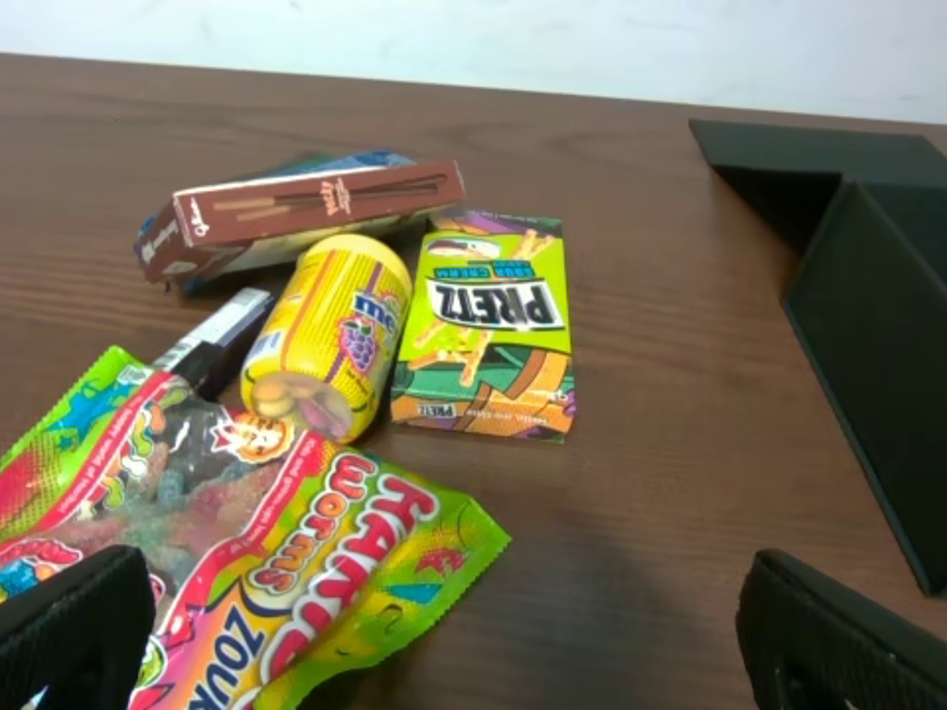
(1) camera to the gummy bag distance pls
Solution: Roughly 8.7 inches.
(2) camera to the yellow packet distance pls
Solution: Roughly 9.9 inches.
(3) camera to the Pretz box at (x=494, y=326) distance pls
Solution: Roughly 11.8 inches.
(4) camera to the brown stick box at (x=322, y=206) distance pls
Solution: Roughly 11.3 inches.
